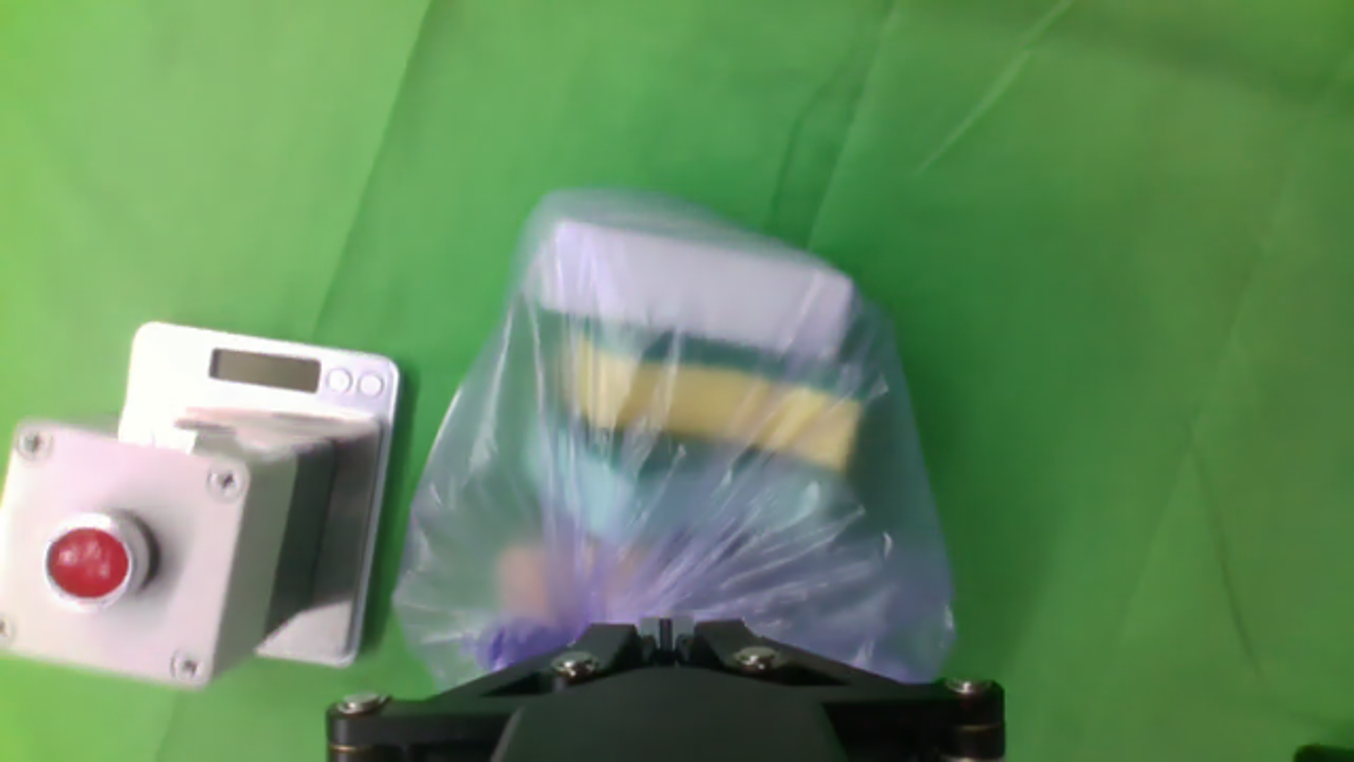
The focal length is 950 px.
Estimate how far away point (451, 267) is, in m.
0.39
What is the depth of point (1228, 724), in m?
0.41
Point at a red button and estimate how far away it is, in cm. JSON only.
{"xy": [87, 553], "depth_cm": 28.3}
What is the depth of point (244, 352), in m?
0.39
